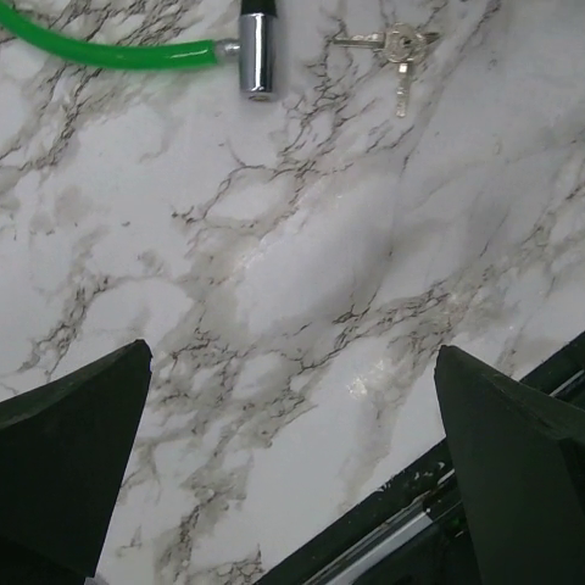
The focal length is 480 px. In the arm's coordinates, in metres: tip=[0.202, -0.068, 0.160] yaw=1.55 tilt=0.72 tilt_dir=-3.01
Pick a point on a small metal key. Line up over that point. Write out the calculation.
Small metal key: pixel (402, 45)
Spot straight below the gripper: (335, 289)
Error right in the image: about 0.037 m
Error up in the image: about 0.135 m
Image right, in the arm's axes = (cos(yaw), sin(yaw)) = (cos(1.55), sin(1.55)) = (0.021, 1.000)
Image up, in the arm's axes = (-sin(yaw), cos(yaw)) = (-1.000, 0.021)
Move = error right * image right + error up * image up = 0.037 * (0.021, 1.000) + 0.135 * (-1.000, 0.021) = (-0.134, 0.040) m
Goal = tip + move = (0.202, -0.068) + (-0.134, 0.040) = (0.068, -0.028) m
Length of the move = sqrt((-0.134)^2 + 0.040^2) = 0.140 m
Lined up already (within 0.02 m)? 0.140 >= 0.02, so no
